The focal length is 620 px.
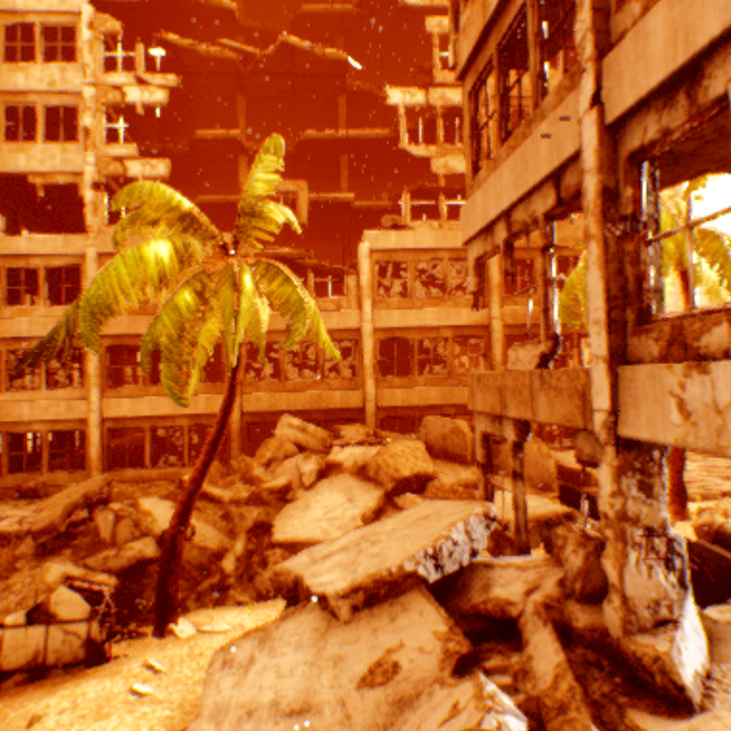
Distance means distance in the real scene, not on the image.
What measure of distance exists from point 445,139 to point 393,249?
29.1ft

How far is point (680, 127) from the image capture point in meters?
5.14

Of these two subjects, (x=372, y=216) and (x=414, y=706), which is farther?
(x=372, y=216)

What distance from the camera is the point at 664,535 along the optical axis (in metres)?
6.04

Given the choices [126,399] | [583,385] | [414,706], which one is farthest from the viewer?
[126,399]

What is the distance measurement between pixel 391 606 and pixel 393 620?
0.24 meters

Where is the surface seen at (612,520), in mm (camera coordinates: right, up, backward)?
(2380, -1491, -6036)

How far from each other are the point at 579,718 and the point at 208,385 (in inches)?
753

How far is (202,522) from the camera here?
15.7 meters

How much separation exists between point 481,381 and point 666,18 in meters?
6.12

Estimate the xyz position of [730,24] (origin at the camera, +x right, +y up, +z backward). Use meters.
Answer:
(2.53, 2.38, -4.30)

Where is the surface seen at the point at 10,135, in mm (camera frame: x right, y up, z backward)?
(-15387, 9963, -26110)

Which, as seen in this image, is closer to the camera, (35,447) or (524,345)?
(524,345)

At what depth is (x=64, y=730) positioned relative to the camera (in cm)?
697

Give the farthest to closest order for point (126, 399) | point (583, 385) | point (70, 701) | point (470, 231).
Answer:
point (126, 399), point (470, 231), point (70, 701), point (583, 385)

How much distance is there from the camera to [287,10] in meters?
33.2

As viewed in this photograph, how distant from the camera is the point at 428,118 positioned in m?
26.3

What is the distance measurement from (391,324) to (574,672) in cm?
1807

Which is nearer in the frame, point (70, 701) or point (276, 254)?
point (70, 701)

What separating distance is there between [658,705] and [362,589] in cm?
344

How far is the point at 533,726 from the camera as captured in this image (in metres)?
5.62

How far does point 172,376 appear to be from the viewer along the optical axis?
11.9m

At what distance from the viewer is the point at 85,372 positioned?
2221 centimetres
